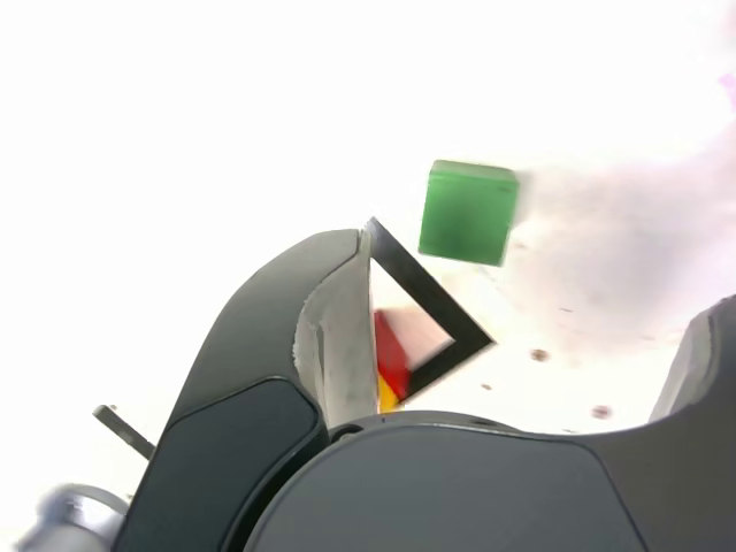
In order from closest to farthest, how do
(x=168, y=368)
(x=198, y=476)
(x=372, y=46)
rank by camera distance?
(x=198, y=476)
(x=372, y=46)
(x=168, y=368)

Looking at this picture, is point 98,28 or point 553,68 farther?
point 98,28

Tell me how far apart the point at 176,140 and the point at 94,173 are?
0.209 feet

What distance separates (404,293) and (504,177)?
0.308ft

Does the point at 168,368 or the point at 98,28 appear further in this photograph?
the point at 168,368

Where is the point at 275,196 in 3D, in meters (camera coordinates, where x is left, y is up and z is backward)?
(0.052, 0.047, -0.259)

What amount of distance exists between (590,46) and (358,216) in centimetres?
13.8

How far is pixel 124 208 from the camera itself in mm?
282

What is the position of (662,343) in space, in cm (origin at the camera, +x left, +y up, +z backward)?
(-16.5, -3.7, -24.6)

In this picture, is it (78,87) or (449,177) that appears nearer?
(449,177)

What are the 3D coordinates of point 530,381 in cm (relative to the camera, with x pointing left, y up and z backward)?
(-10.1, -6.4, -27.2)

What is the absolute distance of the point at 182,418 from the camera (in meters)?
0.069

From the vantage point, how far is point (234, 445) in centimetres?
6.4

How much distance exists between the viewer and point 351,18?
21.6cm

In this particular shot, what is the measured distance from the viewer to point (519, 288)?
0.823ft

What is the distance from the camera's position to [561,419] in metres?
0.278

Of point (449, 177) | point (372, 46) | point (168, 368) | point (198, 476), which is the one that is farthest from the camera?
point (168, 368)

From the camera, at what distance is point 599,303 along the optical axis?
24.5 cm

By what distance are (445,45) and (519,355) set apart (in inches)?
6.89

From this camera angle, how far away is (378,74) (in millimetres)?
223

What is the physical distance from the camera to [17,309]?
1.103ft

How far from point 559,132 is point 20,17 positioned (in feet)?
0.977

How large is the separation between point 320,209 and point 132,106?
123 mm
